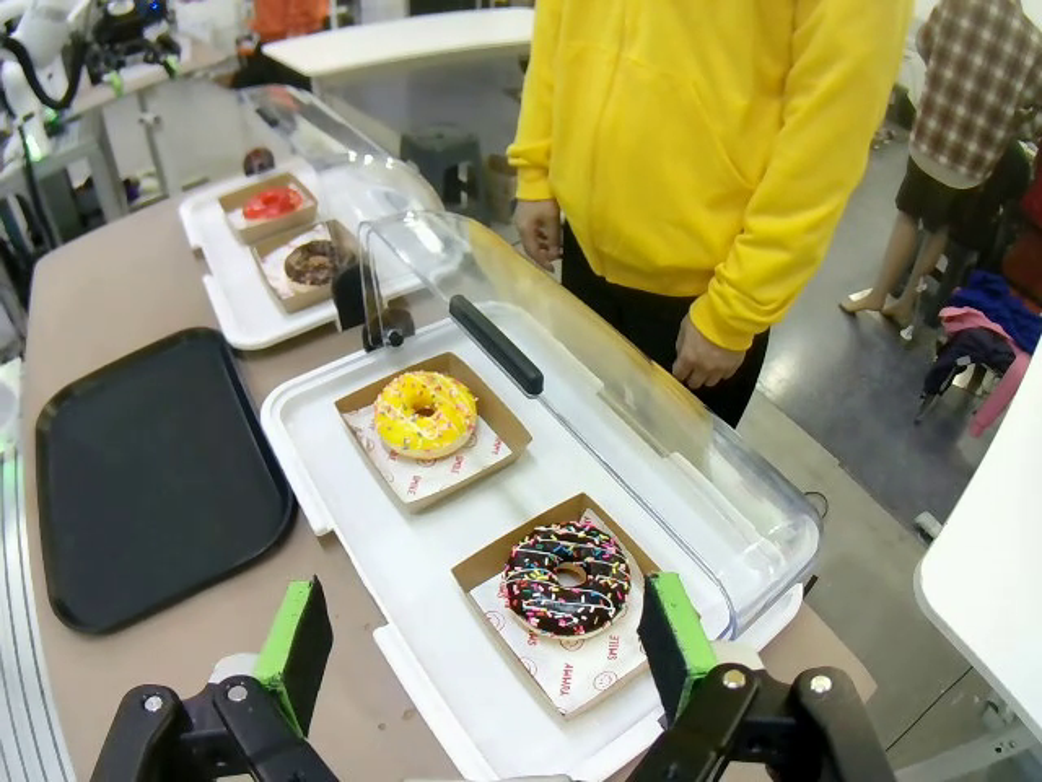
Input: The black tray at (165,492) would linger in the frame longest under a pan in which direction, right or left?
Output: left
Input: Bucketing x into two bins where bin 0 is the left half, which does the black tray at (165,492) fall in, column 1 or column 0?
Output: column 0
